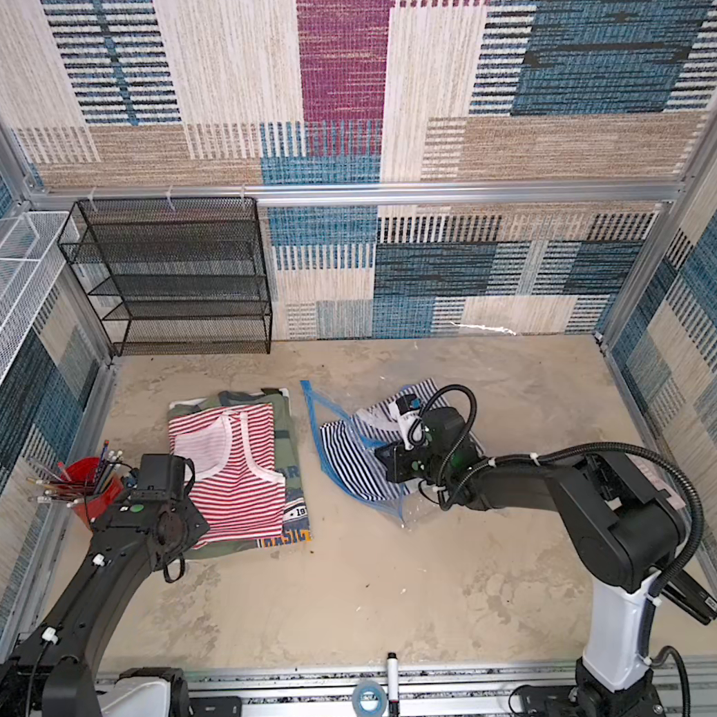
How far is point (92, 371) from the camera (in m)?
1.229
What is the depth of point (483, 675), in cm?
82.0
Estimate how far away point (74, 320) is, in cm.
114.0
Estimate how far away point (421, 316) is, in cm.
122.6
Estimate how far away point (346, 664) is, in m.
0.802
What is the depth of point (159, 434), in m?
1.077
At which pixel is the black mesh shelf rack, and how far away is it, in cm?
(159, 271), 111.1 cm
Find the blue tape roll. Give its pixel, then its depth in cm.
(367, 692), 77.6 cm
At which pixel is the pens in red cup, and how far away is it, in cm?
(63, 490), 87.1 cm
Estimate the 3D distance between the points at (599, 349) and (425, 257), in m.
0.485
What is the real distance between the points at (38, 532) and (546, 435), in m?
1.003
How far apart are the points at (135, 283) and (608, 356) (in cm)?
110.5
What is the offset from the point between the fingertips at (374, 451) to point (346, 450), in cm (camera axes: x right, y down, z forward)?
-5.3, 0.2, 4.4
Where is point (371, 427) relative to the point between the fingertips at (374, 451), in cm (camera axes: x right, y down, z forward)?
-0.2, -4.2, 6.9
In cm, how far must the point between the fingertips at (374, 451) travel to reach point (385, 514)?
12.4
